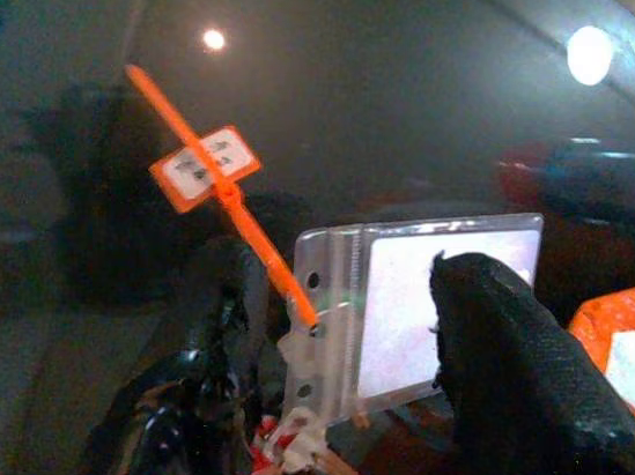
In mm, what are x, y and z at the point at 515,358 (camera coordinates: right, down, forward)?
(27, 17, 66)

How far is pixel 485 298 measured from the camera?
3.02 inches

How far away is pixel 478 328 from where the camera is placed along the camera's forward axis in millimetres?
76

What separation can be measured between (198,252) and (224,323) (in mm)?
31

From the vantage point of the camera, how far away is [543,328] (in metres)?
0.067

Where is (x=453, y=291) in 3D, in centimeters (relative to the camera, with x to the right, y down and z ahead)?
(2.5, 1.0, 8.7)

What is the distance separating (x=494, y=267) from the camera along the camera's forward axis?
3.38 inches

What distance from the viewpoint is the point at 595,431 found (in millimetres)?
56

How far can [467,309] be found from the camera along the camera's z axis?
0.080 m

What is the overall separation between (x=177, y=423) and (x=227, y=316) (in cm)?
1.7

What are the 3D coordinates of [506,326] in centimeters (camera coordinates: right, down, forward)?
(2.8, 1.3, 7.0)

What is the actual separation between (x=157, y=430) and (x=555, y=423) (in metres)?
0.048

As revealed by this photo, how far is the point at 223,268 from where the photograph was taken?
0.257 feet

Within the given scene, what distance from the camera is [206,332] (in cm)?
6.7

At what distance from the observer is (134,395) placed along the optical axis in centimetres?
6.1

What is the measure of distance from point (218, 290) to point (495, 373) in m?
0.043
